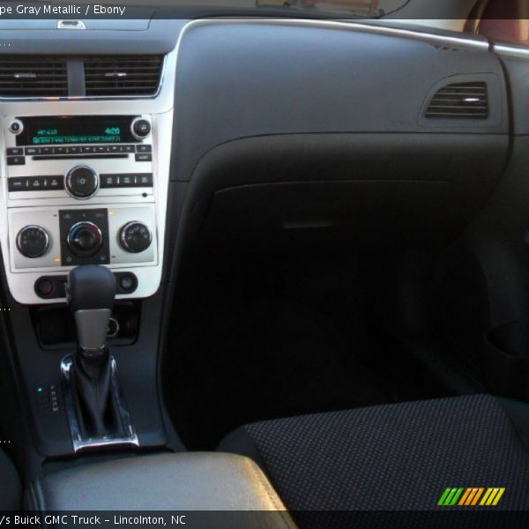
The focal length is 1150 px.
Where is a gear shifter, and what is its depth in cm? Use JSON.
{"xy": [94, 358], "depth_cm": 152.8}
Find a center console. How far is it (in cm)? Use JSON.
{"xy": [78, 185], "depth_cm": 154.8}
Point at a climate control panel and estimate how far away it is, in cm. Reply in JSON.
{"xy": [82, 237], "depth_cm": 155.6}
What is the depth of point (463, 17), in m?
1.86
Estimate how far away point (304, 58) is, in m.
1.65
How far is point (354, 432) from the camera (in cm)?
128.4
